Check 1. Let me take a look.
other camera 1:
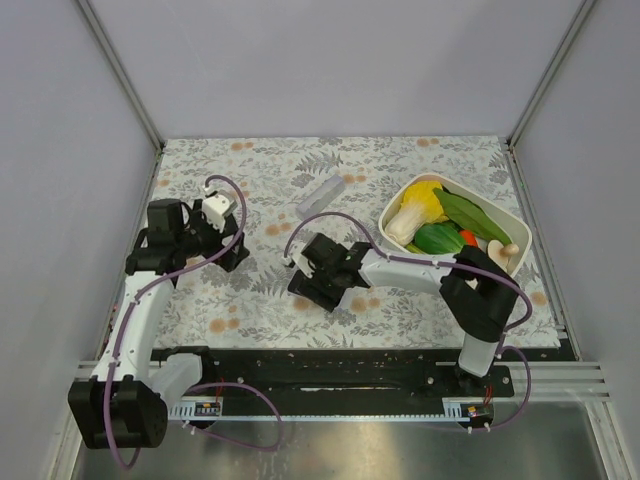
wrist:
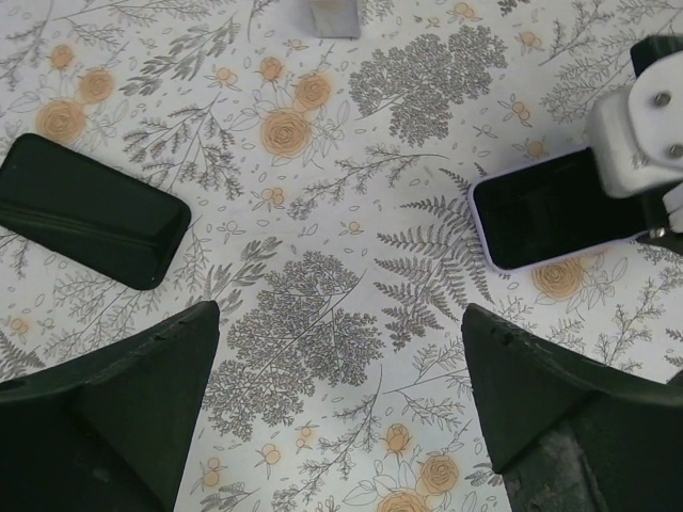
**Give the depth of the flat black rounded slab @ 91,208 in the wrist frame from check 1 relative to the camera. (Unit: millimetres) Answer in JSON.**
{"estimate_mm": 315}

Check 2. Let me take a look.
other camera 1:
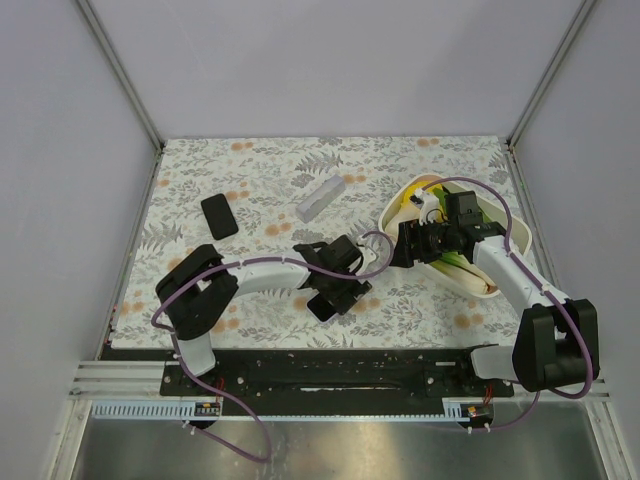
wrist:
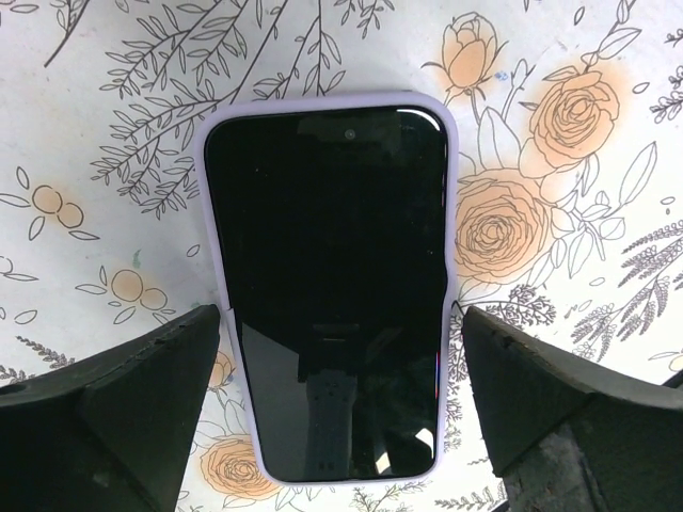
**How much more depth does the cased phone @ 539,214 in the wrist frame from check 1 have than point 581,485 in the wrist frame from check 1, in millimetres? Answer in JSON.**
{"estimate_mm": 233}

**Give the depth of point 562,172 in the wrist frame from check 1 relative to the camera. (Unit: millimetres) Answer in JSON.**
{"estimate_mm": 306}

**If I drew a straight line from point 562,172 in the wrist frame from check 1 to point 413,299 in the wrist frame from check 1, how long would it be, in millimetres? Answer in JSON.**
{"estimate_mm": 145}

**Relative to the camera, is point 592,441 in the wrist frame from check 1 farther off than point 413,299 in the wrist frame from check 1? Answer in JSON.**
{"estimate": false}

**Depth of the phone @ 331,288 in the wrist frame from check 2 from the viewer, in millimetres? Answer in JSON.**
{"estimate_mm": 137}

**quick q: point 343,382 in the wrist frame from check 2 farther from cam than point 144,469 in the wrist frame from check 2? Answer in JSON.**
{"estimate": true}

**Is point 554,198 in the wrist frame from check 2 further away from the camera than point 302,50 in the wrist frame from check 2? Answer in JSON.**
{"estimate": true}

